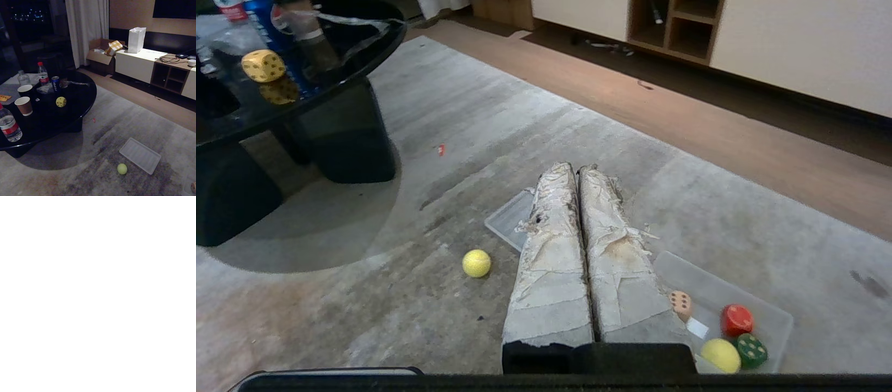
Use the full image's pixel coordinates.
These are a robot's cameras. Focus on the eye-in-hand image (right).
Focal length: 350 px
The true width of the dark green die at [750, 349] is 49 millimetres.
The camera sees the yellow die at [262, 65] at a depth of 704 millimetres.
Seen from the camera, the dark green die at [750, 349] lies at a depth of 627 millimetres.
